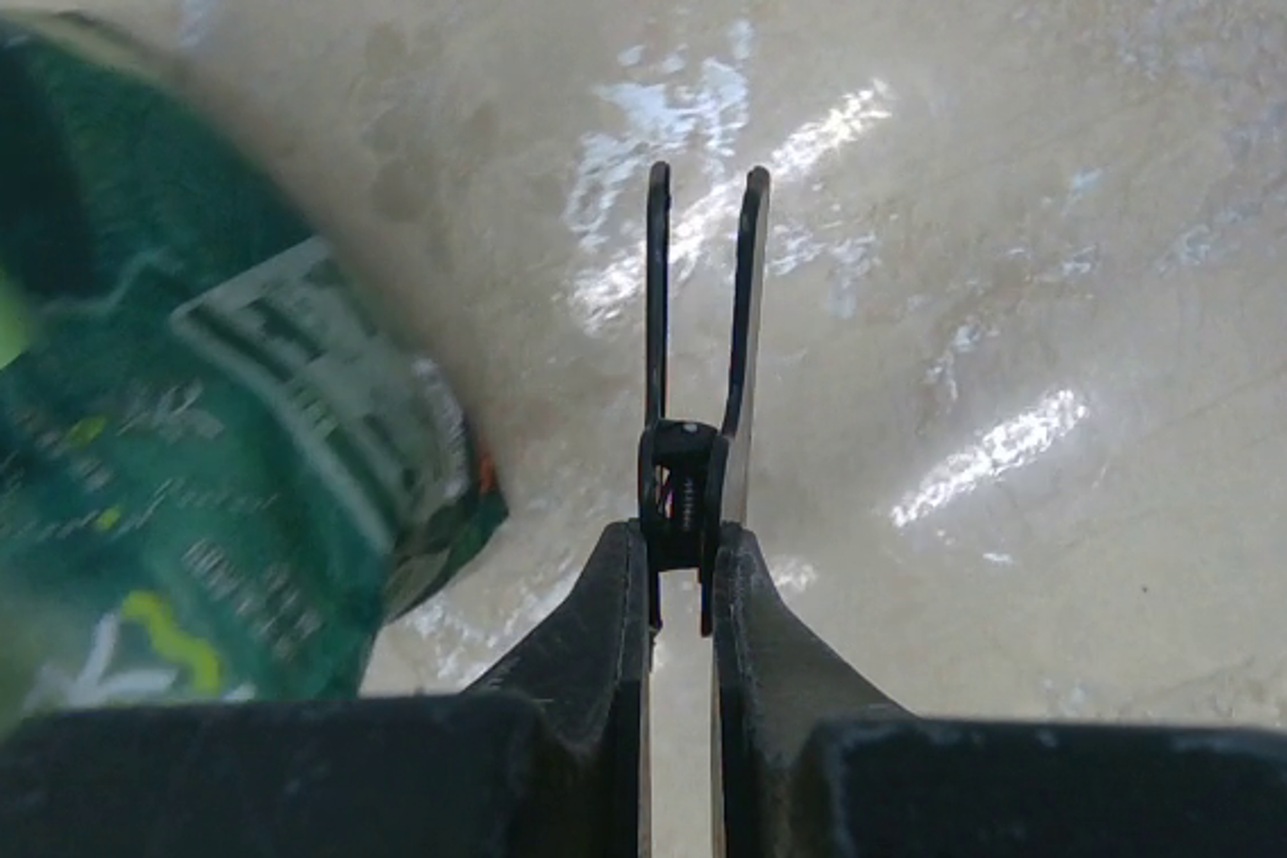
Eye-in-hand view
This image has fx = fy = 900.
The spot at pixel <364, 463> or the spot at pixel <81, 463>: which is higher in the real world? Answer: the spot at pixel <81, 463>
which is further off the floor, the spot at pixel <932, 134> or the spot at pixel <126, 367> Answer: the spot at pixel <126, 367>
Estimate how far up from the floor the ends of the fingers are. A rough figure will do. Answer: 5 inches
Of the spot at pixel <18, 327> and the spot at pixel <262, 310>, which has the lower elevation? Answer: the spot at pixel <262, 310>
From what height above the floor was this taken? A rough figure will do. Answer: 11 inches
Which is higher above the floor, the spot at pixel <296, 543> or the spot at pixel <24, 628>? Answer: the spot at pixel <24, 628>
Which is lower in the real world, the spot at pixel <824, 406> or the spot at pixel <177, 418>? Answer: the spot at pixel <824, 406>
